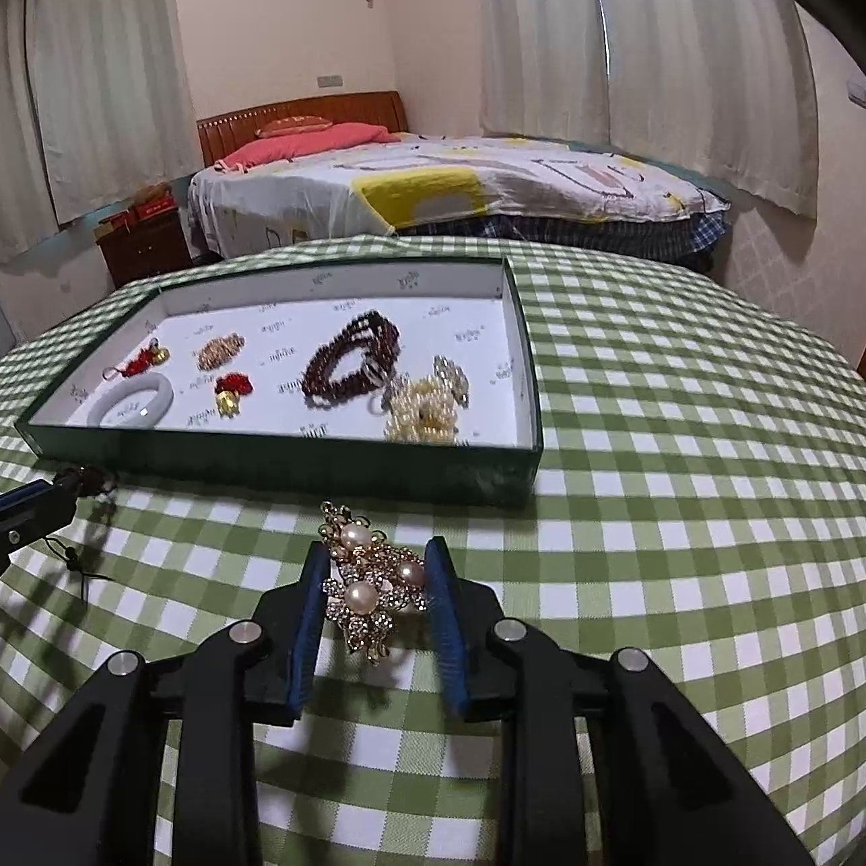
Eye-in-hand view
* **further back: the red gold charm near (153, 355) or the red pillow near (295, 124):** the red pillow
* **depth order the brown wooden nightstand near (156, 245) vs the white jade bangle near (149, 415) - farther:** the brown wooden nightstand
